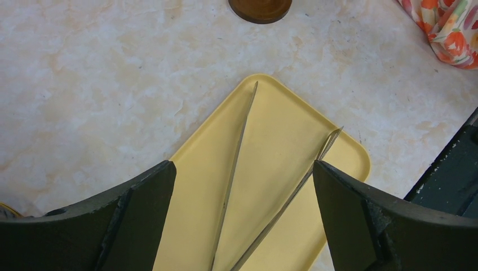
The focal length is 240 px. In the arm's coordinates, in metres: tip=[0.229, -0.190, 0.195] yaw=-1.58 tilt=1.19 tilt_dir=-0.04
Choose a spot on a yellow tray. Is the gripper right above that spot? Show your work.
Yellow tray: at (287, 129)
Going straight down, the gripper lands at: (233, 193)
Error right in the image ≈ 0.076 m
Error up in the image ≈ 0.090 m
Image right, in the arm's axes = (cos(yaw), sin(yaw)) = (cos(-1.58), sin(-1.58)) = (-0.009, -1.000)
Image up, in the arm's axes = (-sin(yaw), cos(yaw)) = (1.000, -0.009)
Move = error right × image right + error up × image up = 0.076 × (-0.009, -1.000) + 0.090 × (1.000, -0.009) = (0.089, -0.077) m
Goal = tip + move = (0.229, -0.190) + (0.089, -0.077) = (0.318, -0.267) m
Distance to move = √(0.089² + (-0.077)²) = 0.118 m
Lined up (within 0.02 m)? 0.118 ≥ 0.02, so no
